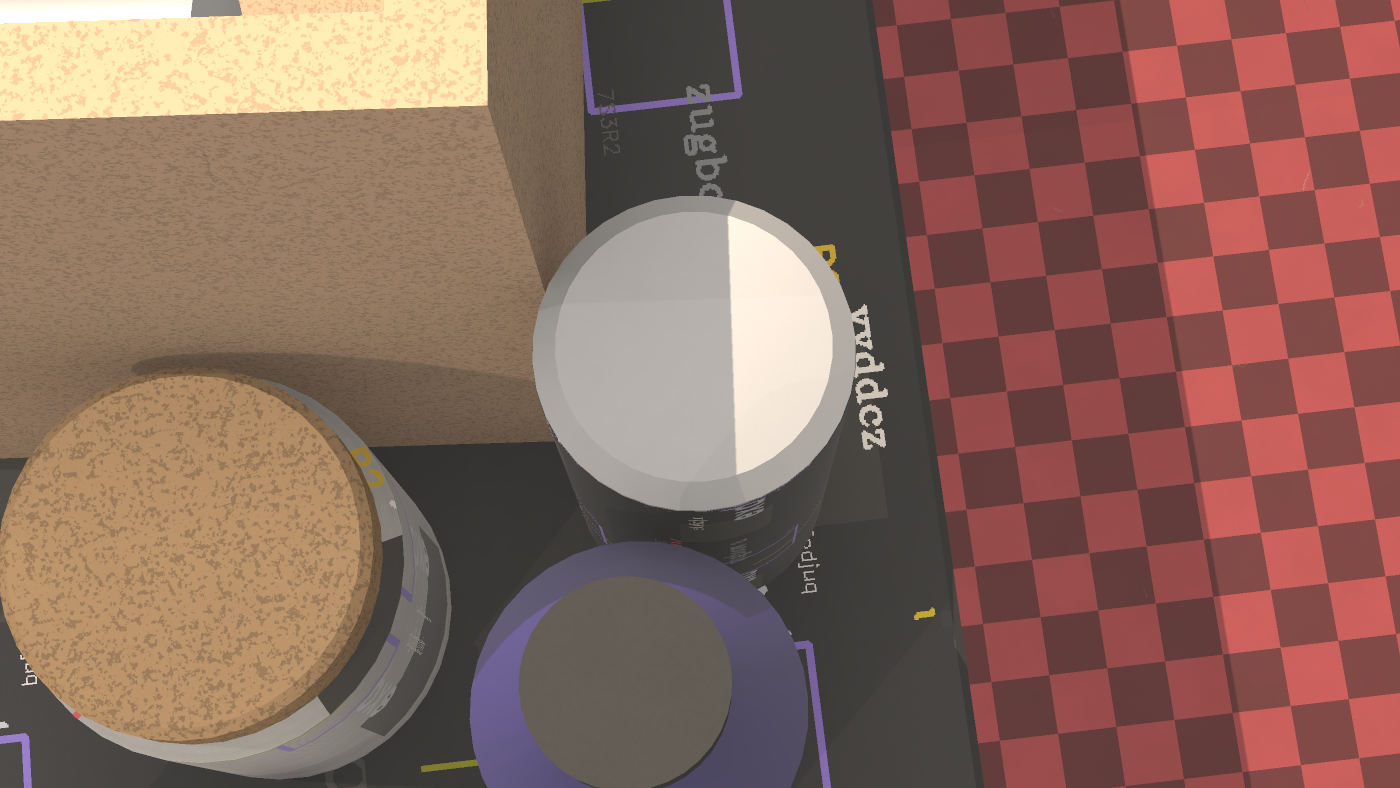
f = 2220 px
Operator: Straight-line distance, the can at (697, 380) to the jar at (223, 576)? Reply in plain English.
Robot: It comes to 9.4 cm.
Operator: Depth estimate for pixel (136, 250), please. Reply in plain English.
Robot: It's about 33.6 cm away.
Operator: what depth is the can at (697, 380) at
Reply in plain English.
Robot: It's 35.8 cm away.
